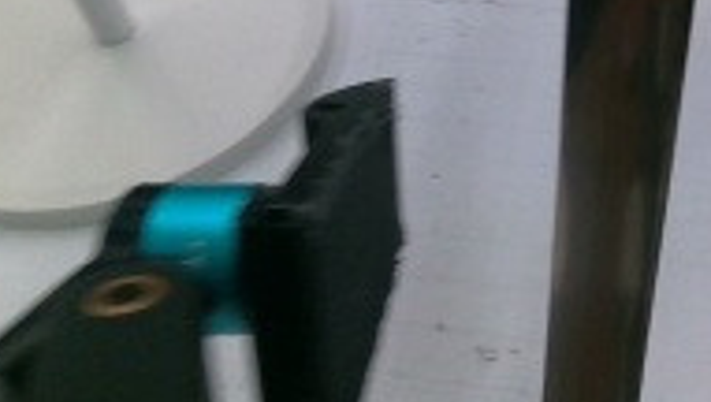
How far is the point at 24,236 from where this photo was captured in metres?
0.376

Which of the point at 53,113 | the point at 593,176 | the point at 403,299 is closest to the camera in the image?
the point at 593,176

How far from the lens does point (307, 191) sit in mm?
83

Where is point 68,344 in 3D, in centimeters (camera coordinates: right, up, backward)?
(-2.1, -1.1, -7.0)

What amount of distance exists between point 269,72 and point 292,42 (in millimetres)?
20

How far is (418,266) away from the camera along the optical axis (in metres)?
0.327

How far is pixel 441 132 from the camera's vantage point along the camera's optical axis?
0.362 meters

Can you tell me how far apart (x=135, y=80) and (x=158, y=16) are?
0.042 meters

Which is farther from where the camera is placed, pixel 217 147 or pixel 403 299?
pixel 217 147

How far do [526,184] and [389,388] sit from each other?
3.94 inches

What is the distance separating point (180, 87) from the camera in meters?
0.393

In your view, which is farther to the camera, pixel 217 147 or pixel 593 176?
pixel 217 147

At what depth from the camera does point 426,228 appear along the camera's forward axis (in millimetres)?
336

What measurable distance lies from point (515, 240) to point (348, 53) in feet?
0.443

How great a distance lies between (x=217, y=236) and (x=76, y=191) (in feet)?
0.986

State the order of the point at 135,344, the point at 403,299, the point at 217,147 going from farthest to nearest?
the point at 217,147 → the point at 403,299 → the point at 135,344

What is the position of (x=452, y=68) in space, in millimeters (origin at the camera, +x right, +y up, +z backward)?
(46, 63, -382)

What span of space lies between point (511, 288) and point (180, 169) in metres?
0.150

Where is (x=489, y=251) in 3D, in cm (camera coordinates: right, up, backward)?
(5.4, -2.0, -32.4)

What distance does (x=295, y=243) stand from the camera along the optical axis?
0.078 m

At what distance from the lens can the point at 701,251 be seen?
0.993ft

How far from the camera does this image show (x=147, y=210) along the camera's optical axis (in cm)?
8.9
